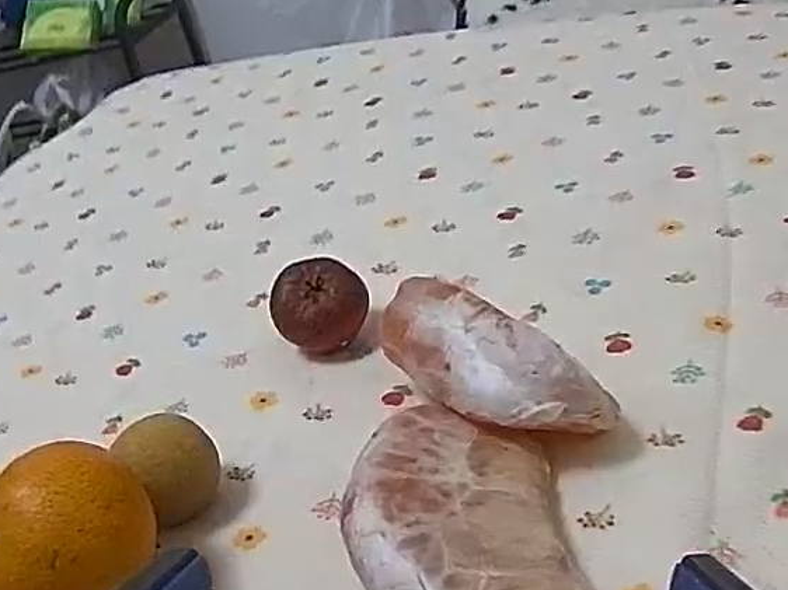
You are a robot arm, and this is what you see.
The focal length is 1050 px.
Operator: In standard image pixel coordinates, would the check x(the small dark red fruit @ x=317, y=300) > x(the peeled pomelo segment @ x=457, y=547) pass?
A. yes B. no
Robot: B
Operator: In the camera's view, should the gripper head left or right to get from the peeled pomelo segment to the orange @ x=68, y=522?
A. left B. right
Robot: A
Operator: If the orange @ x=68, y=522 were mistakenly moved to exactly where the small dark red fruit @ x=317, y=300 is, would it shift to the left or right?
A. right B. left
Robot: A
